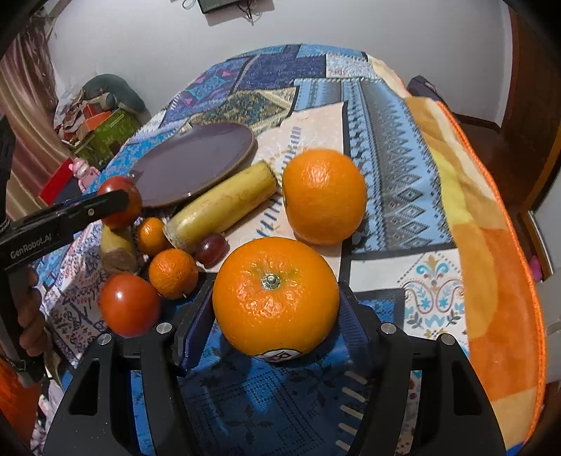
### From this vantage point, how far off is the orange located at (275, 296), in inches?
Around 3.3in

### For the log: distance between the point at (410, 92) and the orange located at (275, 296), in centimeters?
Around 163.2cm

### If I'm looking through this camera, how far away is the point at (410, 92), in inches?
Around 40.0in

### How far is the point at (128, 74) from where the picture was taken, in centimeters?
Around 100.8cm

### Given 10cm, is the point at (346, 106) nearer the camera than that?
Nope

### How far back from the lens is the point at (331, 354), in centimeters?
Around 10.7cm

